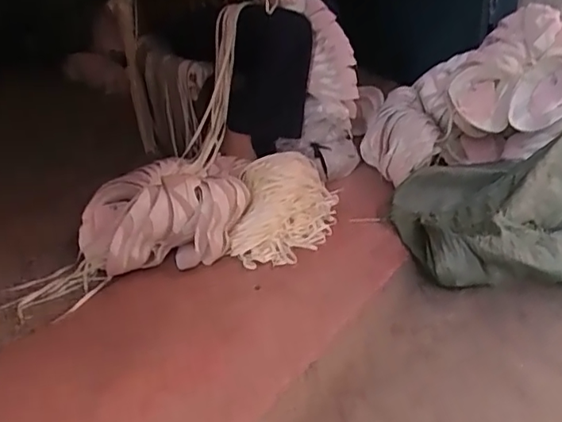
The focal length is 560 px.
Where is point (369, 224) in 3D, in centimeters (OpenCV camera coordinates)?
(22.6, 3.5, 143.7)

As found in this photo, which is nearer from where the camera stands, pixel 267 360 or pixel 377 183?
pixel 267 360

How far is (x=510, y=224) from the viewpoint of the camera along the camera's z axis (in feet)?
3.957

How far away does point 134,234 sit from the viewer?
1281 millimetres

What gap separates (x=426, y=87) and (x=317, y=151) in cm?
45.5

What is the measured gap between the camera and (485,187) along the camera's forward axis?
142.6cm

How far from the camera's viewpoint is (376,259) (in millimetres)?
1327

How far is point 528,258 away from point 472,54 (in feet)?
3.044

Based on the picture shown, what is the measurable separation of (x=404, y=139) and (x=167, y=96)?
2.476 feet

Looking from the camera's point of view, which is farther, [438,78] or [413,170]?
[438,78]

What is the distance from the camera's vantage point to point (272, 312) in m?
1.199

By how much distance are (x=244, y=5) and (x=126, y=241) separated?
2.393 feet

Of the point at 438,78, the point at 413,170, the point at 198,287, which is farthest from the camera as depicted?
the point at 438,78

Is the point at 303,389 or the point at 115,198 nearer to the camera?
the point at 303,389

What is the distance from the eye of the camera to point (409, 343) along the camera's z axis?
108.9 cm

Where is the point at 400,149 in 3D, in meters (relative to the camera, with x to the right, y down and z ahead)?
(0.354, -0.182, 1.669)

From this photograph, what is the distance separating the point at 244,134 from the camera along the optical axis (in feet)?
5.383

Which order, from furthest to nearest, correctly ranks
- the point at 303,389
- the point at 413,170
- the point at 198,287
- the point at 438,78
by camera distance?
the point at 438,78
the point at 413,170
the point at 198,287
the point at 303,389

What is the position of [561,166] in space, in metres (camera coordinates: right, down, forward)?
(0.675, -0.108, 1.357)

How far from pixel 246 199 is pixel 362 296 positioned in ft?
1.205

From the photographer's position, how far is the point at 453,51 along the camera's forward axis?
1856mm

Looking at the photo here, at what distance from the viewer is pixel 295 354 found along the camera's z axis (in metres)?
1.092

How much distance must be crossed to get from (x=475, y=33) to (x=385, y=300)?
3.613ft
